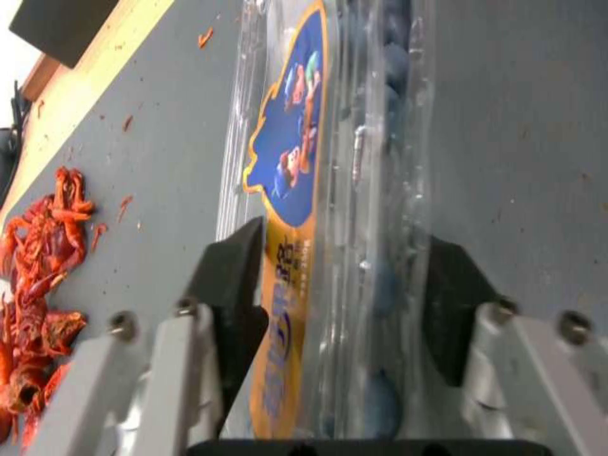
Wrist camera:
* **pixel (460, 183) vs pixel (161, 21) farther:** Pixel (161, 21)
* **depth at the lid at pixel (288, 158):** 126 mm
* **viewer distance to pixel (299, 88):** 129 mm
* **the lid at pixel (288, 158) to pixel (460, 183) straight line:** 72 mm
* **pixel (42, 320) z-depth:** 289 mm
* **pixel (197, 87) farther than pixel (56, 424) by:** 201 mm
* **pixel (222, 80) depth value:** 242 mm
